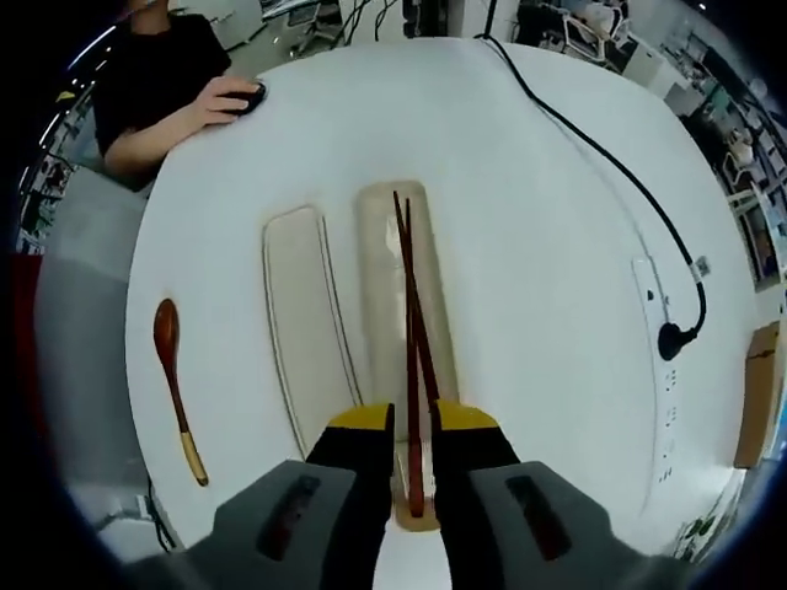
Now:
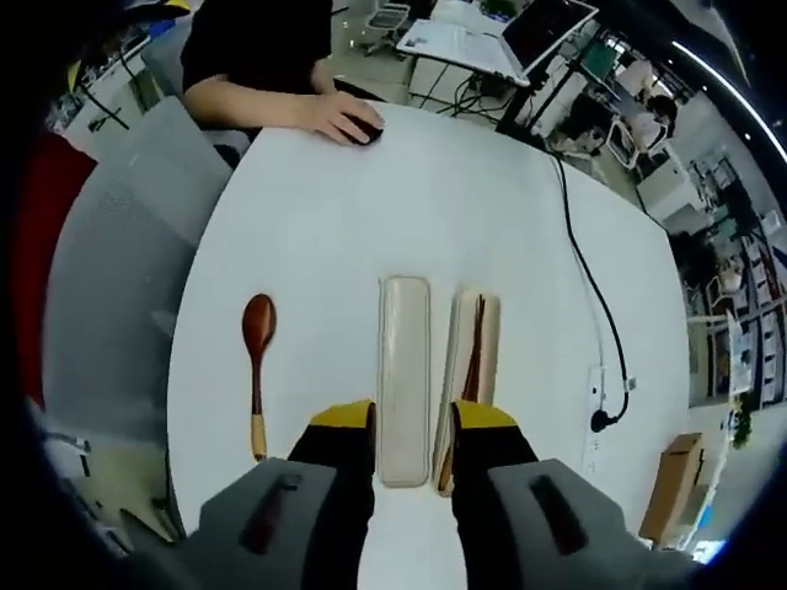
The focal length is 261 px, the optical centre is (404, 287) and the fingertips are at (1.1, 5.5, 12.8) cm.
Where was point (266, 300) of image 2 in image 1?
[169, 305]
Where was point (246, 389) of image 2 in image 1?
[173, 406]
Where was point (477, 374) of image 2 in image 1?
[419, 311]
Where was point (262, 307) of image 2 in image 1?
[166, 314]
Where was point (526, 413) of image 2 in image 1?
[551, 349]
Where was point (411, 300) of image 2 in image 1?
[295, 232]
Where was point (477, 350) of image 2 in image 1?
[410, 273]
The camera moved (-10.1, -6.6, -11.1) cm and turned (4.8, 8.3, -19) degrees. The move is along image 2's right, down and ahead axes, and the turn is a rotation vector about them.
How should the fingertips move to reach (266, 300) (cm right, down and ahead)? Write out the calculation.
Same point in image 1: (169, 305)
Lens distortion: too large to triangulate
Estimated depth: about 25.1 cm
Right of the camera: about -14.8 cm
Down from the camera: about 1.4 cm
Offset = (right, down, depth) - fingertips = (-14.8, 1.4, 25.1) - (1.1, 5.5, 12.8) = (-15.9, -4.1, 12.3) cm
Between the fingers? no
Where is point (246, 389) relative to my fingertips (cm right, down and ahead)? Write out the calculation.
Same point in image 1: (173, 406)
Lens distortion: too large to triangulate
Estimated depth: about 22.3 cm
Right of the camera: about -16.7 cm
Down from the camera: about 10.7 cm
Offset = (right, down, depth) - fingertips = (-16.7, 10.7, 22.3) - (1.1, 5.5, 12.8) = (-17.8, 5.2, 9.5) cm
Between the fingers? no
